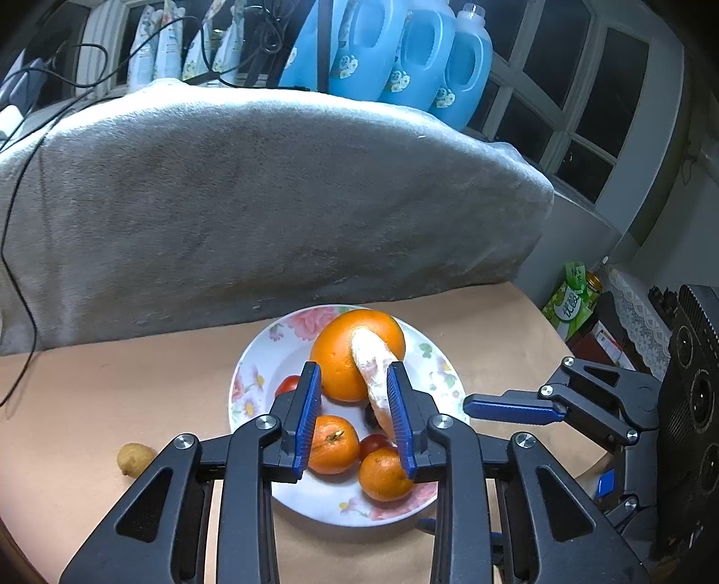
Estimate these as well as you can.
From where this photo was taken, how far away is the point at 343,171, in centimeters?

Roughly 17.3 centimeters from the viewpoint.

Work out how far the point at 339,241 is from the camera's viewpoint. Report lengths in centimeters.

21.8 centimeters from the camera.

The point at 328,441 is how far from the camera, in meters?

0.154 meters, roughly.

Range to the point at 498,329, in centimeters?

Roughly 31.9 centimeters.

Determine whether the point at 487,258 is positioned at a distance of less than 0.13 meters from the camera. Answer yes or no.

No

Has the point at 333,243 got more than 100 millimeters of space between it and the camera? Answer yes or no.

Yes

